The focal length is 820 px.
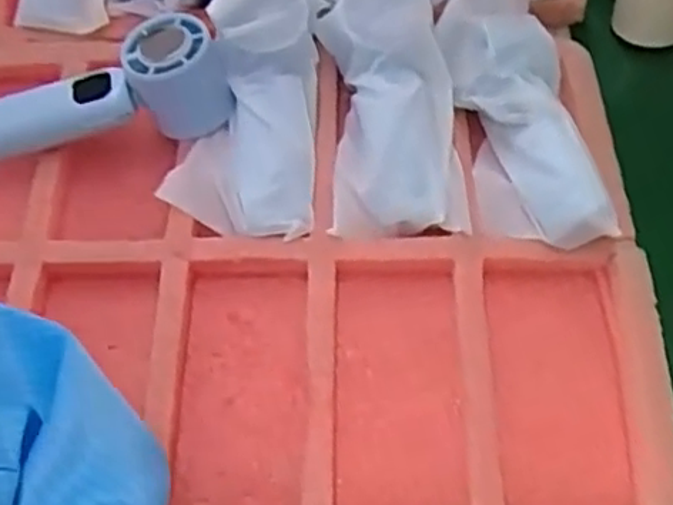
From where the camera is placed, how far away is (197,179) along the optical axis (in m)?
0.483

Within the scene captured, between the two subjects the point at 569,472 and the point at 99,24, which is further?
the point at 99,24

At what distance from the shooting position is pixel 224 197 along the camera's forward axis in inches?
18.79

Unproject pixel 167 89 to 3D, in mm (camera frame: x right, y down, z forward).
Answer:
(-99, -95, 482)

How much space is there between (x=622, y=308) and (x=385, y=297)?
132 millimetres

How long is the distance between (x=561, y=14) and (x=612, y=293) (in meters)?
0.238

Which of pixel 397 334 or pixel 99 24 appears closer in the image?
pixel 397 334

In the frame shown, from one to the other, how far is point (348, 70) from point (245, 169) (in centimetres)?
9.0

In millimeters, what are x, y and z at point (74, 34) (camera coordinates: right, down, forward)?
(-175, -145, 550)

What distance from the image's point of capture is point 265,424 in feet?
1.376

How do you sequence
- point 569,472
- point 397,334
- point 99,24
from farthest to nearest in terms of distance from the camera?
1. point 99,24
2. point 397,334
3. point 569,472

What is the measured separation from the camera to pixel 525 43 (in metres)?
0.495

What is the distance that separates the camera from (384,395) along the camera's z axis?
0.438 meters

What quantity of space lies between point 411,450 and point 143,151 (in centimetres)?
23.7

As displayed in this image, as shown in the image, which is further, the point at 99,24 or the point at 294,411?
the point at 99,24

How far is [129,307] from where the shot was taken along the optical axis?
0.467 m

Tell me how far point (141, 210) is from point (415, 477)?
21.3 centimetres

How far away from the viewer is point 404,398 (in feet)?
1.431

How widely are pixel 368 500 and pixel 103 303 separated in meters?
0.187

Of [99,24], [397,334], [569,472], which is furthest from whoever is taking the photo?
[99,24]

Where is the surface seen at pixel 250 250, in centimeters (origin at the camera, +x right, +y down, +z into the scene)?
(-4.9, -0.1, 46.7)

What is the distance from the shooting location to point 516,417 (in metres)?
0.426

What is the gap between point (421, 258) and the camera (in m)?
0.470
